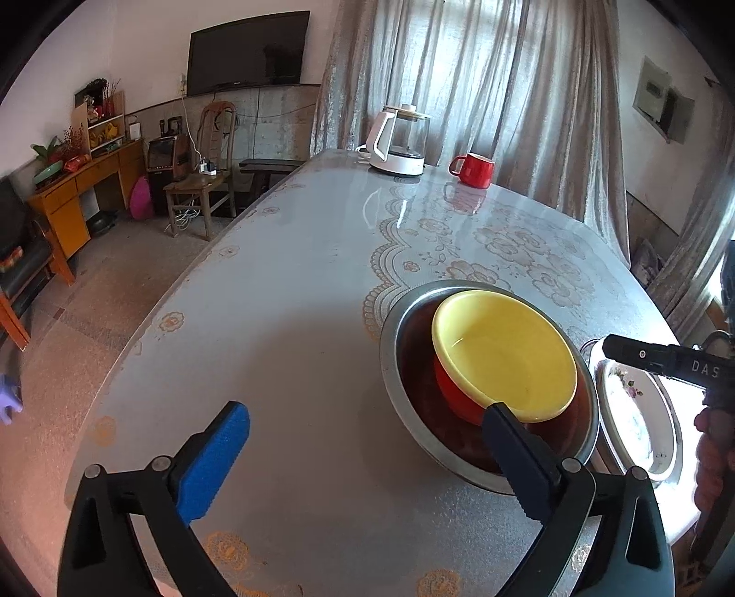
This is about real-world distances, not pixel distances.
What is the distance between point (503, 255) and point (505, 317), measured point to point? 0.240 m
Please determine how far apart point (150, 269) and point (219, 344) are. 1.850 m
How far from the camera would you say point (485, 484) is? 0.110 m
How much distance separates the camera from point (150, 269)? 1.465 m
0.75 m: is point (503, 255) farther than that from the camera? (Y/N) N
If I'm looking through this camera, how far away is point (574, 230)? 0.652 m
